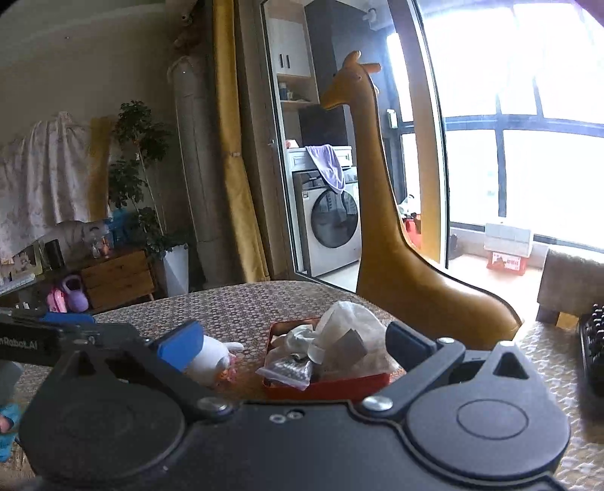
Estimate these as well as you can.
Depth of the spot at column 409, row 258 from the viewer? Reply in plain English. The camera is separated from the spot at column 409, row 258 by 2.7 ft.
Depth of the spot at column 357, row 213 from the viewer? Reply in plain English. The camera is separated from the spot at column 357, row 213 by 7.2 ft.
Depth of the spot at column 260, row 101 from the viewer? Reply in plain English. The camera is separated from the spot at column 260, row 101 by 5.1 ft.
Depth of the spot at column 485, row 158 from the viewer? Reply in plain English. The camera is separated from the spot at column 485, row 158 by 5.9 ft.
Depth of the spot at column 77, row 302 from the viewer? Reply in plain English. The camera is separated from the spot at column 77, row 302 by 4.7 ft.
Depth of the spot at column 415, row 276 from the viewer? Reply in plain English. The camera is separated from the spot at column 415, row 276 by 2.6 ft.
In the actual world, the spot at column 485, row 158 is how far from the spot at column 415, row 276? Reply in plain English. Straight-line distance, the spot at column 485, row 158 to the spot at column 415, row 276: 5.8 ft.
